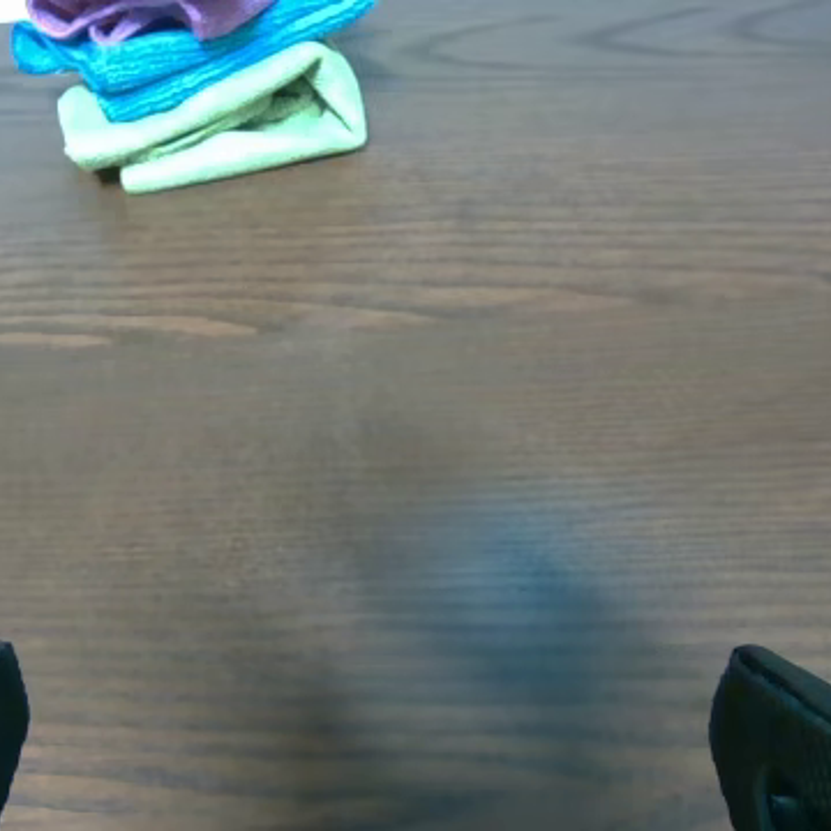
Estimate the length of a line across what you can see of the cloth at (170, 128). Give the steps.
Physical span ≈ 14.8 cm
Opposite edges: (65, 148), (357, 93)
Span in pixels = √((357 - 65)² + (148 - 93)²) = 297 px
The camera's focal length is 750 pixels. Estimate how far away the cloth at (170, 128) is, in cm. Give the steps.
Depth = focal length · physical span / span in pixels = 750 · 14.8 / 297 = 37.4 cm
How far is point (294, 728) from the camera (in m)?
0.21
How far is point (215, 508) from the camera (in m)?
0.26
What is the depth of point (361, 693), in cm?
21.5
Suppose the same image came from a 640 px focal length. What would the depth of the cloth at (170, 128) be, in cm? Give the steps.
Depth = focal length · physical span / span in pixels = 640 · 14.8 / 297 = 31.9 cm
